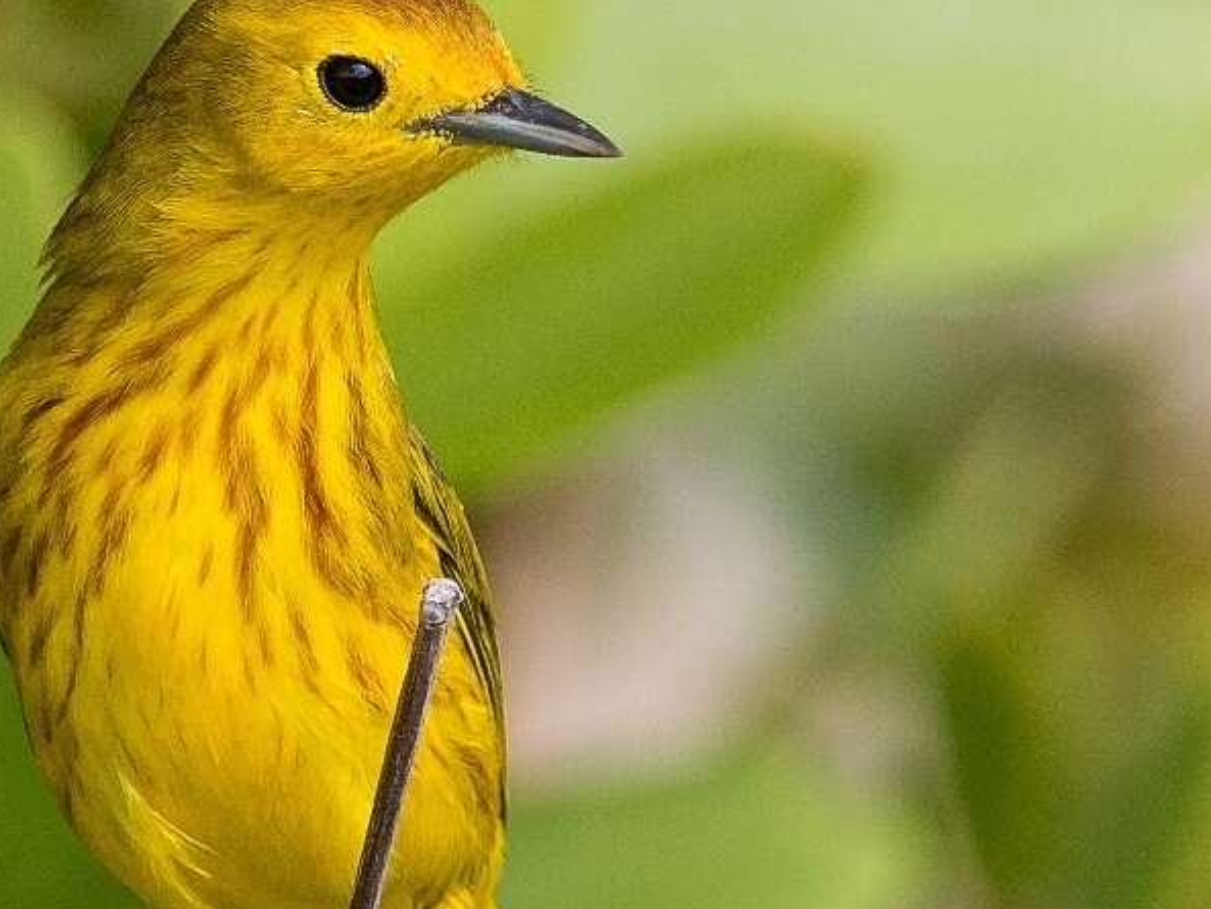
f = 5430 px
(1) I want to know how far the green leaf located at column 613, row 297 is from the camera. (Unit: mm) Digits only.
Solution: 408
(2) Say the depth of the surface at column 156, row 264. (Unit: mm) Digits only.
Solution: 372
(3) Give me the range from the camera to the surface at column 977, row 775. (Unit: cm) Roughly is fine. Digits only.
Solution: 49
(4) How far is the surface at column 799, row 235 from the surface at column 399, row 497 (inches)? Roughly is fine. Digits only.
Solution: 2
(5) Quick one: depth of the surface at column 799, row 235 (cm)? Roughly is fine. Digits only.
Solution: 40
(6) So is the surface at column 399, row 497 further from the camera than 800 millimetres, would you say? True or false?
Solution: false
